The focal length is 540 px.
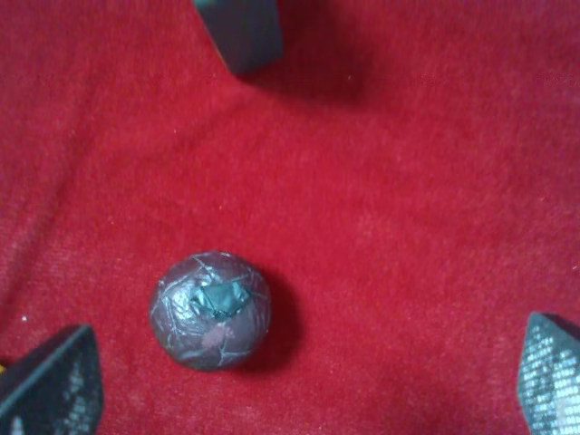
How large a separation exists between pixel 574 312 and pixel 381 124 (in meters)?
0.144

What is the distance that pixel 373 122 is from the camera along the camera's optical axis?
0.307m

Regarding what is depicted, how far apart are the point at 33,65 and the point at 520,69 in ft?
0.904

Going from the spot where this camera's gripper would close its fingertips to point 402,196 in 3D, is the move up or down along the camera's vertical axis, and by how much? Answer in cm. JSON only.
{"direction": "up", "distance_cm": 4.4}

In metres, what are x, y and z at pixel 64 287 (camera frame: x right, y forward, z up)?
(-0.125, 0.309, -0.038)

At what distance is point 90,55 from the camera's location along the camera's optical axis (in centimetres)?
31.6

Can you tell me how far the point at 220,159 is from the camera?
309 mm

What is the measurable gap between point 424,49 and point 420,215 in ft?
0.306

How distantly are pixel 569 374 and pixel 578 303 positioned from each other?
222 millimetres

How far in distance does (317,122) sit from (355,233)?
66 mm

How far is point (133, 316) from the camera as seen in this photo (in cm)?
30.6

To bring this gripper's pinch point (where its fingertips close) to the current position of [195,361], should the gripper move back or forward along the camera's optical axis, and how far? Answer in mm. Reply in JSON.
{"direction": "forward", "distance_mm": 136}

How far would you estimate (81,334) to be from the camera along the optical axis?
0.110 m

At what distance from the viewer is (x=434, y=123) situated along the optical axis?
30.5 cm

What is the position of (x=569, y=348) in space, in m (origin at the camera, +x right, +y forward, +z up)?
(0.052, 0.101, -0.024)

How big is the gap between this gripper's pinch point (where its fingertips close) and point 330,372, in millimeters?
188

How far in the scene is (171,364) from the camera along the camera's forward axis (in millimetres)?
304

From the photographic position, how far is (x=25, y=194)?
313 millimetres

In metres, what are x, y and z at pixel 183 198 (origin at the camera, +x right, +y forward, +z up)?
(-0.059, 0.308, 0.012)

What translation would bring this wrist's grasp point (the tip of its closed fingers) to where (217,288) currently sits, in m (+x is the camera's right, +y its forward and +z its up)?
(-0.037, 0.134, -0.001)

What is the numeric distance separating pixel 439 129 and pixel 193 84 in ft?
0.461

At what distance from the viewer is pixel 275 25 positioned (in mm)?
264
